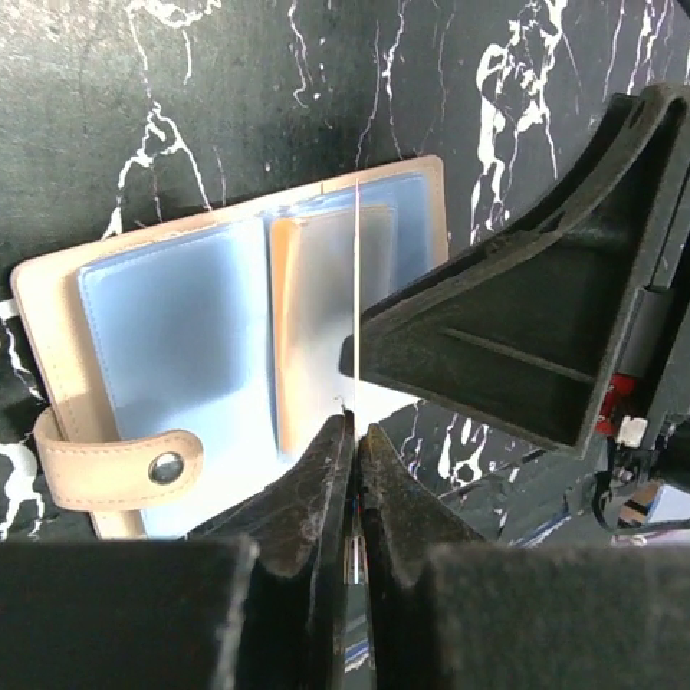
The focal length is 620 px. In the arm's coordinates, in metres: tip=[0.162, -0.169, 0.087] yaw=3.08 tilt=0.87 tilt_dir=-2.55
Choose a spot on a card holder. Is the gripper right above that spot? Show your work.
Card holder: at (148, 403)
Spot straight below the gripper: (212, 350)
Offset right in the image ≈ -0.023 m
Offset up in the image ≈ -0.009 m
Image right, in the arm's axes = (cos(yaw), sin(yaw)) = (cos(3.08), sin(3.08)) = (-0.998, 0.062)
Image up, in the arm's axes = (-sin(yaw), cos(yaw)) = (-0.062, -0.998)
Move = offset right · image right + offset up · image up = -0.023 · (-0.998, 0.062) + (-0.009) · (-0.062, -0.998) = (0.024, 0.008) m
Target = tip + move = (0.162, -0.169) + (0.024, 0.008) = (0.186, -0.161) m
Length of the move = √(0.024² + 0.008²) = 0.025 m
Lined up (within 0.02 m)? 0.025 ≥ 0.02, so no
